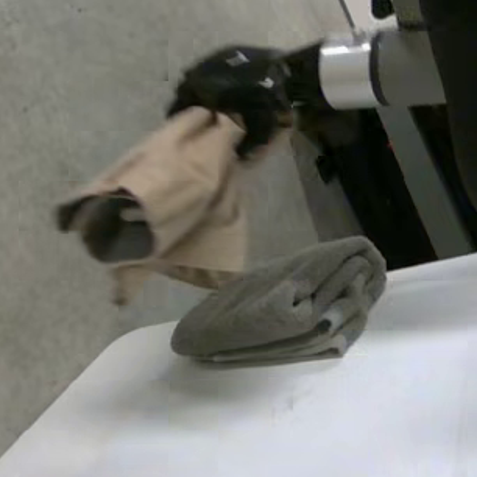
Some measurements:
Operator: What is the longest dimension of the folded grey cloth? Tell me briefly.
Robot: Around 24.0 cm, longest side.
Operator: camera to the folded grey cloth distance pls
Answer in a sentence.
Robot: The folded grey cloth sits about 60.4 cm away.
